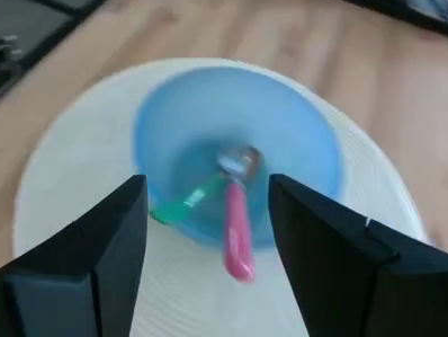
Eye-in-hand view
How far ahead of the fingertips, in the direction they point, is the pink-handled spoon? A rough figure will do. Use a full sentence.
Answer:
The fingertips would come level with the pink-handled spoon after a forward move of 22 cm.
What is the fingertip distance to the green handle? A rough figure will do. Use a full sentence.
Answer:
The green handle is located 15 cm from the end effector's fingertips.
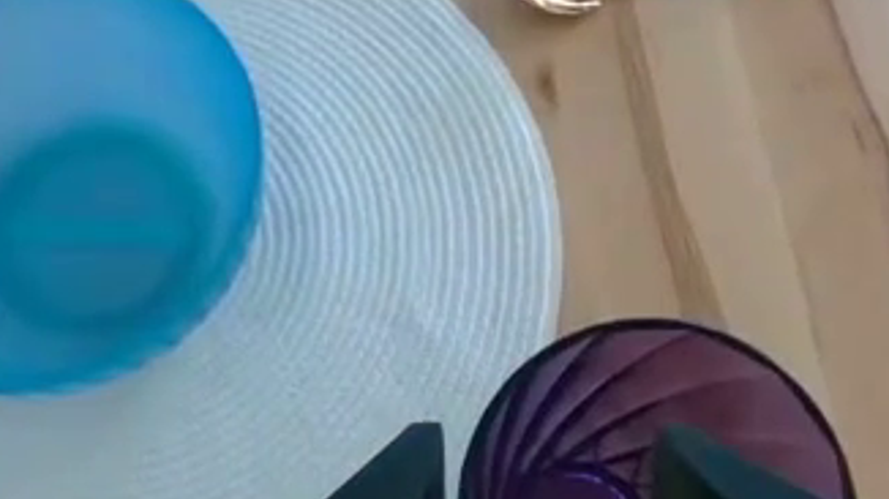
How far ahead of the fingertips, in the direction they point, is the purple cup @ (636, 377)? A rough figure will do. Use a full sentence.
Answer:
The fingertips would come level with the purple cup after a forward move of 10 cm.
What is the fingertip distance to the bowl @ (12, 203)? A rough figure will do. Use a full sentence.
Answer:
The bowl @ (12, 203) is located 35 cm from the end effector's fingertips.
